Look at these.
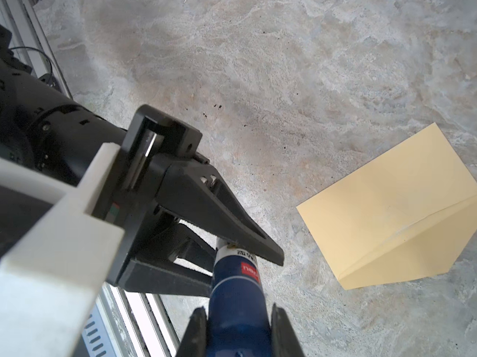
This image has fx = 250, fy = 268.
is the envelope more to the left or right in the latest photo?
right
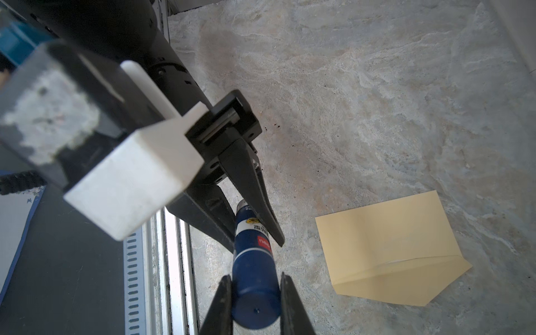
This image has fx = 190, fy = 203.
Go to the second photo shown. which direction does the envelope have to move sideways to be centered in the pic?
left
